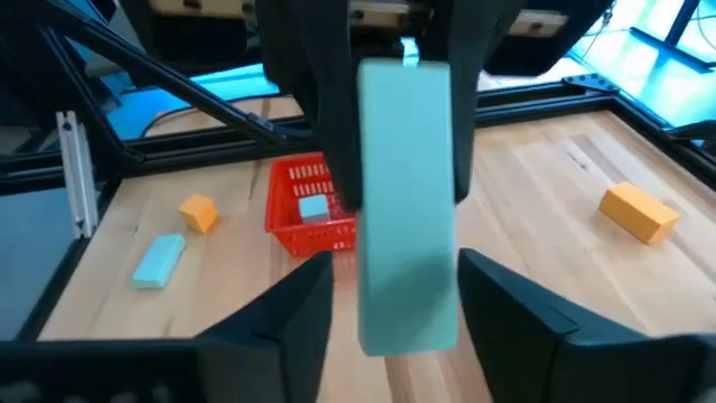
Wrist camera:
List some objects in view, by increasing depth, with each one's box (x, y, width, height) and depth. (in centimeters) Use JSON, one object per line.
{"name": "light blue block", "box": [357, 59, 102, 297], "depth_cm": 11.1}
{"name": "orange block", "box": [600, 182, 79, 62], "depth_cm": 36.8}
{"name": "light blue block", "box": [132, 234, 54, 55], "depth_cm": 37.9}
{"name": "light blue block", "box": [299, 195, 31, 29], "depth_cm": 39.7}
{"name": "orange block", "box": [179, 194, 39, 40], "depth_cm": 40.9}
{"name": "red plastic basket", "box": [265, 153, 91, 103], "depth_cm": 42.9}

